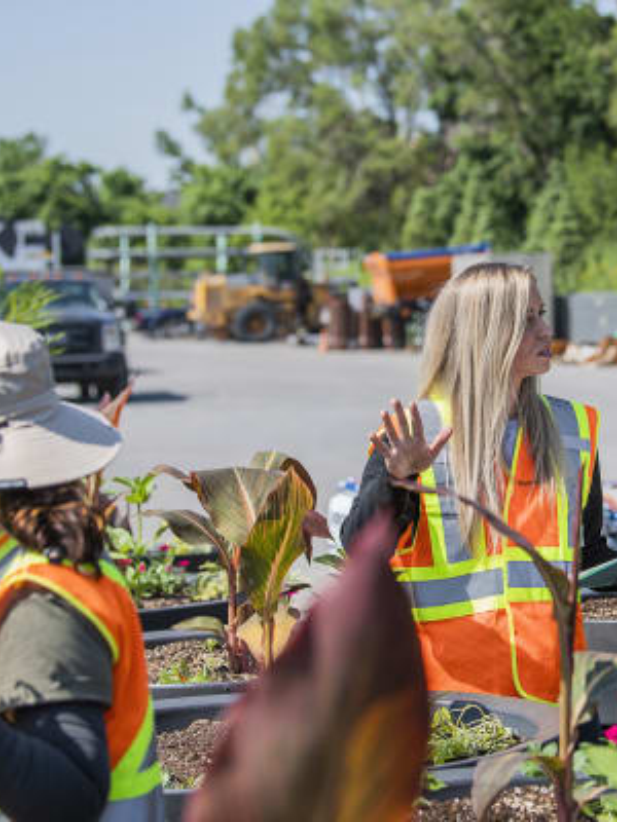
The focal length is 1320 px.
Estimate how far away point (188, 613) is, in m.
4.211
